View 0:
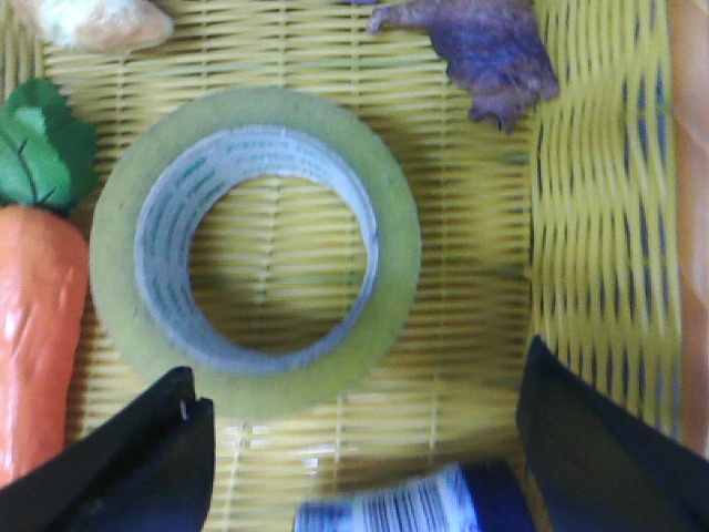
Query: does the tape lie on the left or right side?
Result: left
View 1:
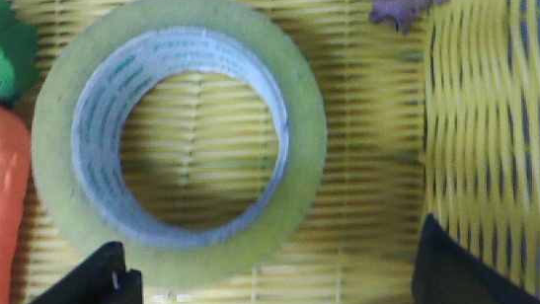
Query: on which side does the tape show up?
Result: left
